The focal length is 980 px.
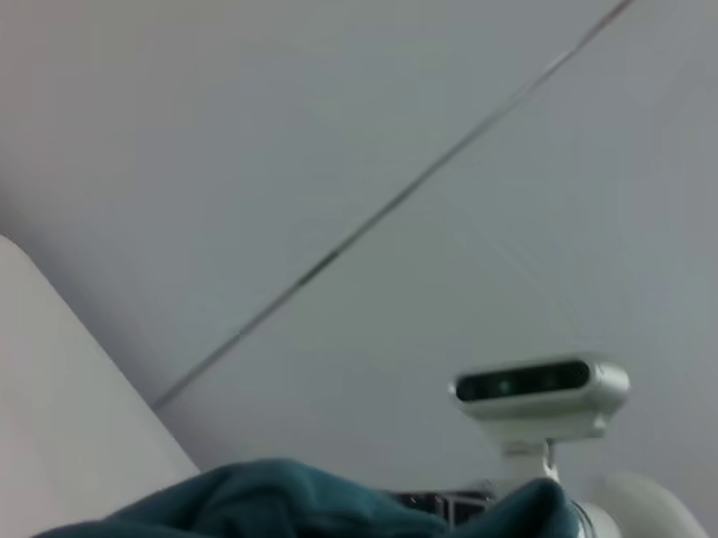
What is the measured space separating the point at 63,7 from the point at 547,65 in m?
0.433

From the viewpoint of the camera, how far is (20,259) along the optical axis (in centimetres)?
84.3

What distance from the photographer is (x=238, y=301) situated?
0.876 meters

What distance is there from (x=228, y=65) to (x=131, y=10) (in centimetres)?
10.3

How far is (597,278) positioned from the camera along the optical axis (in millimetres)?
821

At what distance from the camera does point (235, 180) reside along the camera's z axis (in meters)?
0.876

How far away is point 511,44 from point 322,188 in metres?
0.198

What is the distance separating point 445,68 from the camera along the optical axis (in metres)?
0.844

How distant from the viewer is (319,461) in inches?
34.12

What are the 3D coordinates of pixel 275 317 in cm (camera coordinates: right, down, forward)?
(-7.4, 4.3, 87.1)

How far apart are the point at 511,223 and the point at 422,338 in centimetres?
12.3

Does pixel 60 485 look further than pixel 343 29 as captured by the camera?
No

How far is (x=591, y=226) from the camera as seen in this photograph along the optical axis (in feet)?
2.693

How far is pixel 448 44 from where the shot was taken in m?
0.843

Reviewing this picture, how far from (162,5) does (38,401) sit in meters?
0.389

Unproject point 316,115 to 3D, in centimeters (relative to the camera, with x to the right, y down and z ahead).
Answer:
(-3.7, -13.4, 86.4)

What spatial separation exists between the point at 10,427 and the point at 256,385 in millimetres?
281

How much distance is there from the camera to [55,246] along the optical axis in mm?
901

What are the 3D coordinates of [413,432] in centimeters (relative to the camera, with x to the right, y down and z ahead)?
(4.7, 14.2, 85.3)

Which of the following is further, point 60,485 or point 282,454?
point 282,454
